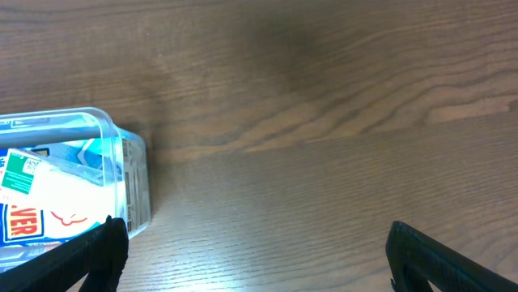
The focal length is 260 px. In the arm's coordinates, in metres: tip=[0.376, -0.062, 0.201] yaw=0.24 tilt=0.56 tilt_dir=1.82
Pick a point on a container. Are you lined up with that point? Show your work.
Container: at (74, 135)
Spot straight below the gripper: (258, 198)
Offset right in the picture ~ -0.192 m
Offset up in the picture ~ 0.066 m
Picture right, in the arm's axes = (cos(yaw), sin(yaw)) = (cos(0.24), sin(0.24)) = (0.971, 0.238)
Picture up, in the arm's axes = (-sin(yaw), cos(yaw)) = (-0.238, 0.971)
Move = offset right * picture right + offset up * picture up = -0.192 * (0.971, 0.238) + 0.066 * (-0.238, 0.971) = (-0.202, 0.018) m
New position = tip + move = (0.376, -0.062) + (-0.202, 0.018) = (0.174, -0.044) m
Distance to move = sqrt((-0.202)**2 + 0.018**2) = 0.203 m
Lined up (within 0.02 m)? 0.203 >= 0.02, so no
